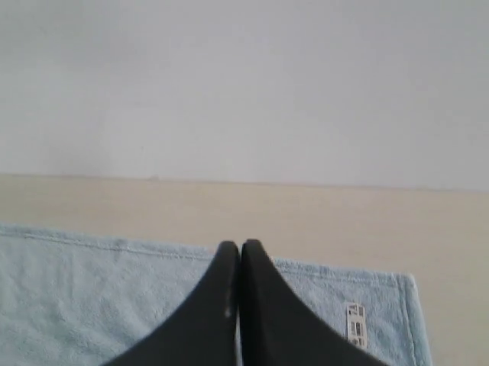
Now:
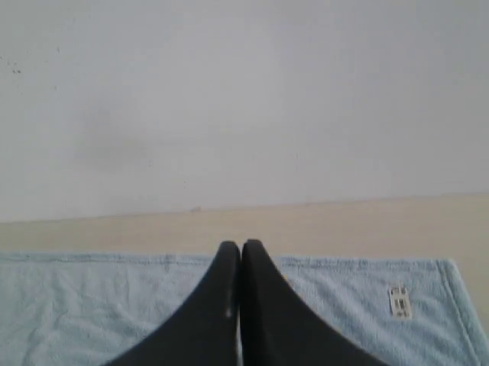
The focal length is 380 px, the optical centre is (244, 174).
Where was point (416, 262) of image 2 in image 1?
[376, 275]
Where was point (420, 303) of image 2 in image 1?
[376, 328]
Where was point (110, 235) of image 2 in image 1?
[55, 204]
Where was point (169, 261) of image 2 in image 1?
[119, 248]
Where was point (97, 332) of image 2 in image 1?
[34, 336]
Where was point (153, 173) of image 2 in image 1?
[107, 137]
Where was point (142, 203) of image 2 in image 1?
[93, 167]
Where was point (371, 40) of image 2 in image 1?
[368, 21]
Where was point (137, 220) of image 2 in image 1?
[87, 187]
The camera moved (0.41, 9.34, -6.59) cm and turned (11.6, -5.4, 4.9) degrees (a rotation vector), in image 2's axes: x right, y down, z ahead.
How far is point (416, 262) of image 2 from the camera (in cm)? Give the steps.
Match in image 1: (376, 275)
Lens distortion: small
Without the rotation = (376, 275) rotated by (-11.6, 5.4, -4.9) degrees = (443, 354)
Parallax in y = 354 - 262 = 92 px
Pixels from centre = 354 - 174 = 180 px
Depth = (focal length · move down - pixels from centre · move ahead) / parallax = (380 · 9.34 - 180 · (-6.59)) / 92 = (3549.2 - (-1186.2)) / 92 = 4735.4 / 92 = 51.5 cm
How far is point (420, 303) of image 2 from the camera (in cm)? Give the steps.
Match in image 1: (376, 328)
Lens distortion: small
Without the rotation = (376, 328) rotated by (-11.6, 5.4, -4.9) degrees = (454, 420)
Parallax in y = 420 - 303 = 117 px
Pixels from centre = 420 - 174 = 246 px
Depth = (focal length · move down - pixels from centre · move ahead) / parallax = (380 · 9.34 - 246 · (-6.59)) / 117 = (3549.2 - (-1621.14)) / 117 = 5170.34 / 117 = 44.2 cm
